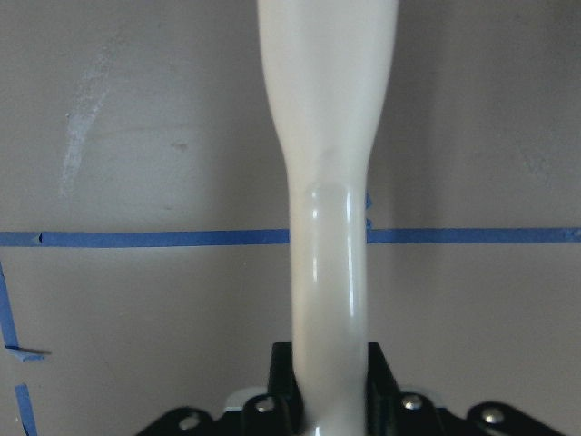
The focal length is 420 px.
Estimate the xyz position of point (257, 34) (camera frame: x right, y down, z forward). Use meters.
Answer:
(-0.020, -0.105, 0.240)

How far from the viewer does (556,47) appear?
0.777 feet

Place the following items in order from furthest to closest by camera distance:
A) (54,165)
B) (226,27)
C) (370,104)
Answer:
(54,165), (226,27), (370,104)

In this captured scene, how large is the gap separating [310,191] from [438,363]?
8.85 inches

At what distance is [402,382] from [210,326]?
0.14 m

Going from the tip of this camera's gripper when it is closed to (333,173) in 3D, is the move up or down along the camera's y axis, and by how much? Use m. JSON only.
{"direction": "up", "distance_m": 0.070}

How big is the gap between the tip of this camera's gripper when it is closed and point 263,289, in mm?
125

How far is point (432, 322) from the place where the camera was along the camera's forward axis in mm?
283

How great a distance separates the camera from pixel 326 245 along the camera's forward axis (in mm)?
120

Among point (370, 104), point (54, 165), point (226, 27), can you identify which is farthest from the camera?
point (54, 165)

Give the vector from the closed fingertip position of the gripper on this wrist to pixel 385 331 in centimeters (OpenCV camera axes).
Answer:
(5.0, 1.8, 12.6)

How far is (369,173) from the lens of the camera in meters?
0.26

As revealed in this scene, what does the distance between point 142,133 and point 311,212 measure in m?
0.17

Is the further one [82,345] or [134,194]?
[82,345]

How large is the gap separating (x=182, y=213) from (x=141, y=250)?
0.04 metres

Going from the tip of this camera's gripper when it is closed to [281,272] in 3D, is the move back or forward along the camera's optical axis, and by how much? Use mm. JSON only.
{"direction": "forward", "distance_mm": 117}

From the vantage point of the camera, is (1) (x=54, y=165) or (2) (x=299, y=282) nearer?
(2) (x=299, y=282)

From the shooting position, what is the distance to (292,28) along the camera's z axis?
0.367 feet

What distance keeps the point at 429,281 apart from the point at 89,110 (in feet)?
0.78

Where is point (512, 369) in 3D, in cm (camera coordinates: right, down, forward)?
(15.2, 10.4, 29.1)

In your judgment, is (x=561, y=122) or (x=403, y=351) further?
(x=403, y=351)

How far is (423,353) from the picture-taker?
0.29 m

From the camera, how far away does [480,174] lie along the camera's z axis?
10.11 inches

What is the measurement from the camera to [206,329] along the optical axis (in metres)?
0.29

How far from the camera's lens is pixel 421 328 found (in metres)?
0.28

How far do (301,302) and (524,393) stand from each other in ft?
0.84

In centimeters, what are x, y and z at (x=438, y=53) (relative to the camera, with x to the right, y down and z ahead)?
(8.3, -9.5, 23.9)
